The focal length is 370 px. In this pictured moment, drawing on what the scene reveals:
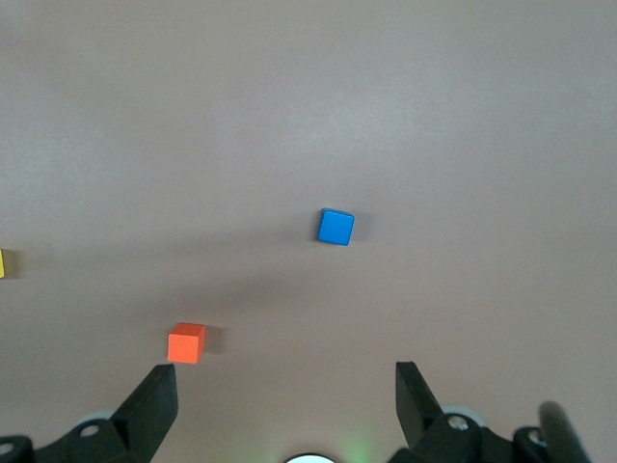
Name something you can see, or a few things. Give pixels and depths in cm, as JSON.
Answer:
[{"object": "yellow cube", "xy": [0, 266], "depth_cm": 63.8}, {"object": "orange-red cube", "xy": [186, 342], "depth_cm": 62.4}, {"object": "blue cube", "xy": [335, 227], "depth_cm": 60.0}]

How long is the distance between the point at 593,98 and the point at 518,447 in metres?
0.724

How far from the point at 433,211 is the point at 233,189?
345 millimetres

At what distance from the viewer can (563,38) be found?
601 millimetres

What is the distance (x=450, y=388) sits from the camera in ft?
2.308

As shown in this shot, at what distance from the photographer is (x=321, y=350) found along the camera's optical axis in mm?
685

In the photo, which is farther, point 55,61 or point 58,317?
point 58,317

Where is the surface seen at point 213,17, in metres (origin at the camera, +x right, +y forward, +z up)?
(-0.155, 0.587, 0.341)

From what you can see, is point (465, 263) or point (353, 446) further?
point (353, 446)

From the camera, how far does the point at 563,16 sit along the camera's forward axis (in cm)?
59.5

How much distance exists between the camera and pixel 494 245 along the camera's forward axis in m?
0.658

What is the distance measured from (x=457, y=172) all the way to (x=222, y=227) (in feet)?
1.358

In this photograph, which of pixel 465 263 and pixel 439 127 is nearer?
pixel 439 127

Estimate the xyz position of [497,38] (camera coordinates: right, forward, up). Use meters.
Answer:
(0.303, 0.600, 0.316)

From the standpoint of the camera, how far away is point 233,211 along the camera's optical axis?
0.639m

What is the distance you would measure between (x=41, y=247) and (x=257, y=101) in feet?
1.481

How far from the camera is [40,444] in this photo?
706 millimetres

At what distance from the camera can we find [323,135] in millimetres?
622
